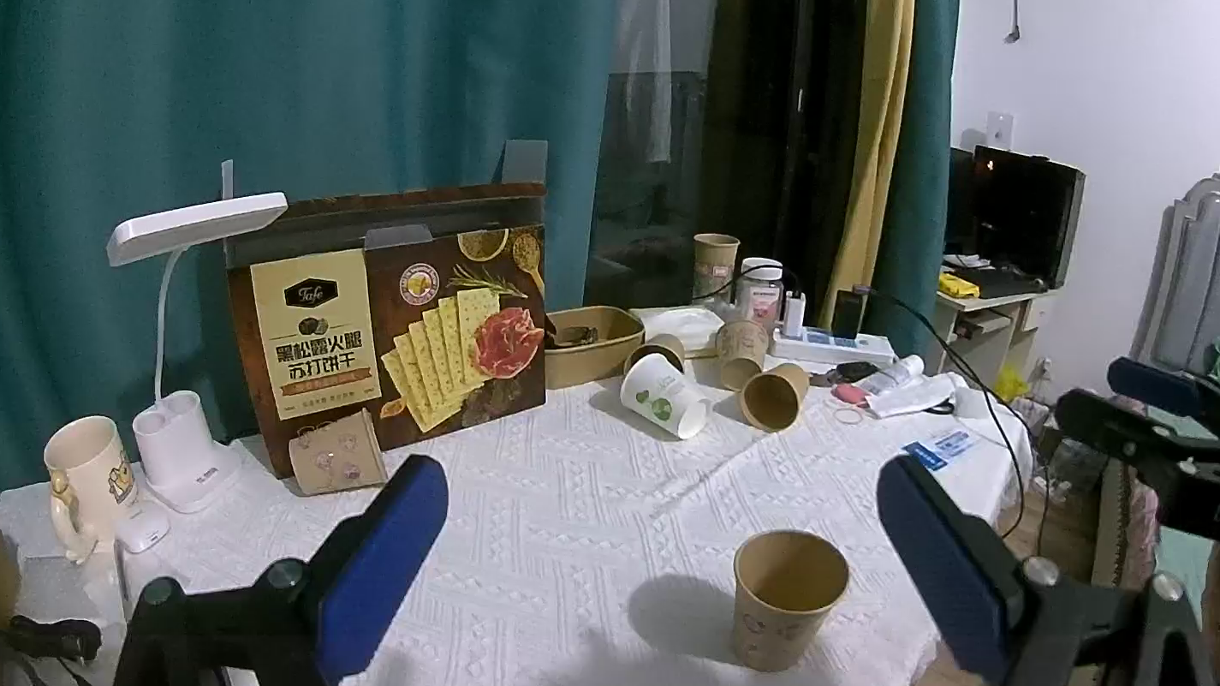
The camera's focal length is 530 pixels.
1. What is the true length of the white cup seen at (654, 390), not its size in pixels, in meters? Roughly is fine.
It comes to about 0.10 metres.
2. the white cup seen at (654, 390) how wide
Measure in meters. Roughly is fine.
Maybe 0.06 metres.
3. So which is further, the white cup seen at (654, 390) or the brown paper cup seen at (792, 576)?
Looks like the white cup.
